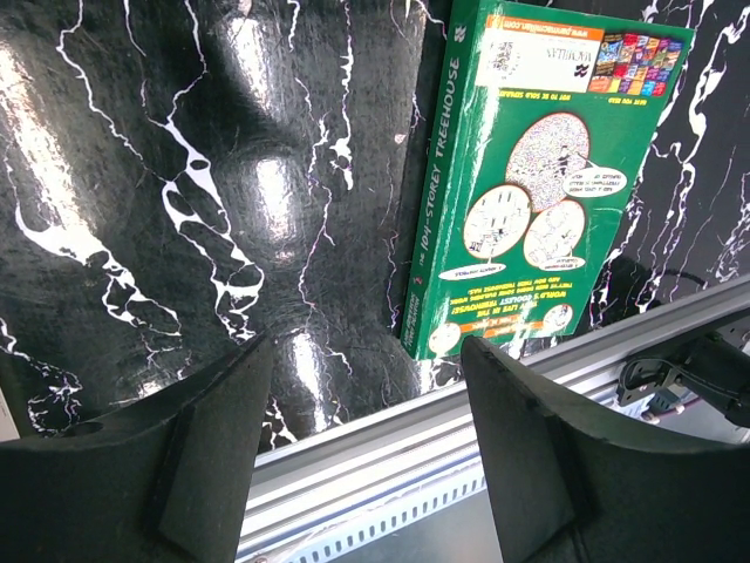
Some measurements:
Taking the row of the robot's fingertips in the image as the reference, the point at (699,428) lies below it.
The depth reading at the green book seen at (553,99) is 8.9 inches.
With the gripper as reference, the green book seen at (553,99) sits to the right.
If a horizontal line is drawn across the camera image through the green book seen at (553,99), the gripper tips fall below it.
